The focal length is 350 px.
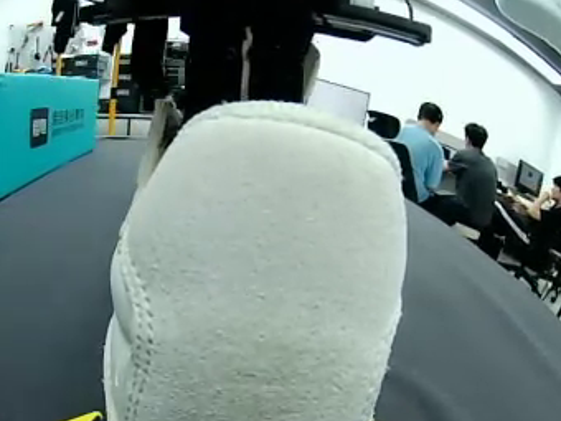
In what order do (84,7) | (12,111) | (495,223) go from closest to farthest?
(84,7) → (12,111) → (495,223)

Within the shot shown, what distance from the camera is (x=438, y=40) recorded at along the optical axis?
3195mm

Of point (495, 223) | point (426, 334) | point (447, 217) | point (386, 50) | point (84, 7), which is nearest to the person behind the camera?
point (84, 7)

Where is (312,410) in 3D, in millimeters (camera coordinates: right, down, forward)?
(7, 38, 59)

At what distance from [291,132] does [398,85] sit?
3.669 m

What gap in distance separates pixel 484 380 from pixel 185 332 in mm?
217

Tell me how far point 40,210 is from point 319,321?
1.155 feet

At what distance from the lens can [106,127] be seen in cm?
251.9

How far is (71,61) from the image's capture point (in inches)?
89.11

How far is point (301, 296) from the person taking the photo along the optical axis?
0.203 ft

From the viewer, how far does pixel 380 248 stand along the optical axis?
0.066 metres

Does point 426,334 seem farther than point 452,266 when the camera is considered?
No

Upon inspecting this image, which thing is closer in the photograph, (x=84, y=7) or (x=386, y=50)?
(x=84, y=7)

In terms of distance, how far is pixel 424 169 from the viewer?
88.15 inches

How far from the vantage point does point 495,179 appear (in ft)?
8.480

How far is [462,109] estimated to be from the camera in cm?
344.8

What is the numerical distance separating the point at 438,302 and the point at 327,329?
0.259m

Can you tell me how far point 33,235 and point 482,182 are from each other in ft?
9.719

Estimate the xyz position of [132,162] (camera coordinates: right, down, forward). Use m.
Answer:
(-0.256, -0.094, 0.578)

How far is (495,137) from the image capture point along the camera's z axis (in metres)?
3.598

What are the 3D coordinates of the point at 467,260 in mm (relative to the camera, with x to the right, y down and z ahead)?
(260, 53, 429)

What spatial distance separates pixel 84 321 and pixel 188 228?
14.6 cm

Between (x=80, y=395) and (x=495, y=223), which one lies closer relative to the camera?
(x=80, y=395)
